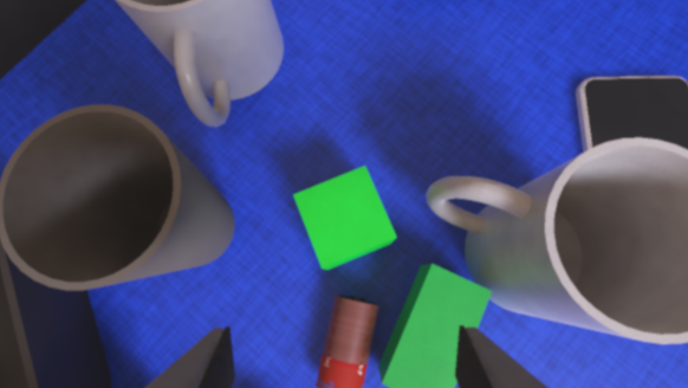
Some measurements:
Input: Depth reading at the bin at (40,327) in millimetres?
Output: 207mm
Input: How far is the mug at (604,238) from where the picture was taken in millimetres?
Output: 221mm
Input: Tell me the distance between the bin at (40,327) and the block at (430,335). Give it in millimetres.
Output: 200mm
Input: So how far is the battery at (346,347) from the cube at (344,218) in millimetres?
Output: 69mm
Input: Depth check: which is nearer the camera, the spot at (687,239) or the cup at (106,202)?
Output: the spot at (687,239)
